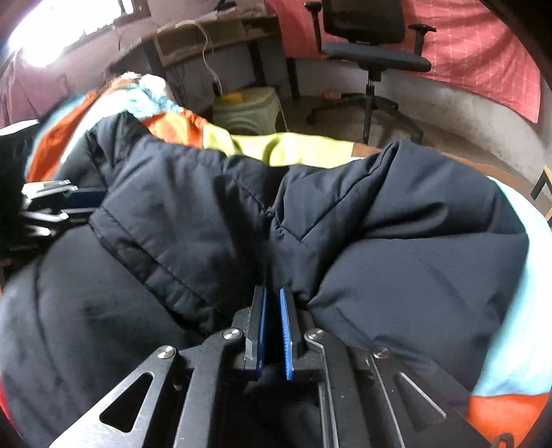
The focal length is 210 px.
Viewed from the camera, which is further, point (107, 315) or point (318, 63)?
point (318, 63)

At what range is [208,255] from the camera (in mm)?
115

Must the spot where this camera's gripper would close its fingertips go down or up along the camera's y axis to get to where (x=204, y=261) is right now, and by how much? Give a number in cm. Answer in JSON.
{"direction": "up", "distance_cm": 2.3}

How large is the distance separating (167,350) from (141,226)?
0.291 feet

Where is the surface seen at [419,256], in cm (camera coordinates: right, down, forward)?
(7.7, 1.0, 9.2)

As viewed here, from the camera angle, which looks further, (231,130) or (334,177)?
(231,130)

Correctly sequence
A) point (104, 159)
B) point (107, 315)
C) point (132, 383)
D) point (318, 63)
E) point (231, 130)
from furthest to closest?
1. point (318, 63)
2. point (231, 130)
3. point (104, 159)
4. point (107, 315)
5. point (132, 383)

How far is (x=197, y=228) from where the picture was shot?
12.1cm

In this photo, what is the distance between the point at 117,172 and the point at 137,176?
0.264ft

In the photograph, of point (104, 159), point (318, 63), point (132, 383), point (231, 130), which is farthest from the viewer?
point (318, 63)

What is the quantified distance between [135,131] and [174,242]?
0.197m

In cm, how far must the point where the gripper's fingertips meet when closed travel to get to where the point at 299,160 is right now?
13.9

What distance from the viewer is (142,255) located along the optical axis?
11.5cm

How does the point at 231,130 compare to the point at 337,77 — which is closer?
the point at 231,130

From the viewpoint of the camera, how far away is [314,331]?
0.249ft

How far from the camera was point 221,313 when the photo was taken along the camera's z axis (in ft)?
0.353

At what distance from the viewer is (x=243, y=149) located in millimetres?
245

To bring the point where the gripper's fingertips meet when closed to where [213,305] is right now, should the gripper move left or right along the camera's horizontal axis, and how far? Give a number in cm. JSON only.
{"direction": "left", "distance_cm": 3.4}

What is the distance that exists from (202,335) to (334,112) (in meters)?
1.399

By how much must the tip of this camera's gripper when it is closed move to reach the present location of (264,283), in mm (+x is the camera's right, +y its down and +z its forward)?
(-6, -11, -12)

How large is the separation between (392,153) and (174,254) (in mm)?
144

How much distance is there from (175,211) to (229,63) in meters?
1.525

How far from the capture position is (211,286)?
0.364ft

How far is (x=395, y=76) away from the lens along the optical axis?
0.881 meters

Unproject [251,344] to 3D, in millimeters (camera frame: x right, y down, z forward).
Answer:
(-8, 38, 69)

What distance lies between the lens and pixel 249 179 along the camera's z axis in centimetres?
13.3

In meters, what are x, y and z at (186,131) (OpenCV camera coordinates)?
(-0.133, -0.162, 0.275)
